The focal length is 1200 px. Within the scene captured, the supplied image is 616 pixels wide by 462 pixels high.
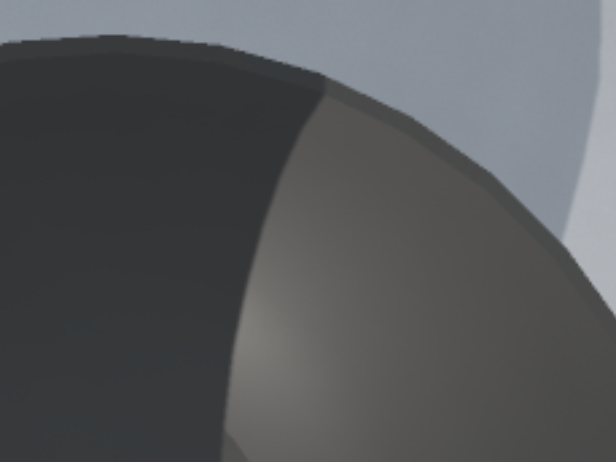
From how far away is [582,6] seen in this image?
0.293m

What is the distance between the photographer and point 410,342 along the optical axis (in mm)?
246

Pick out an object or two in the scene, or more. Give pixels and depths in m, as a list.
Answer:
- bowl (90, 385): 0.254 m

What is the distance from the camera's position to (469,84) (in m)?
0.284

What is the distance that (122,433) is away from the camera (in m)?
0.255
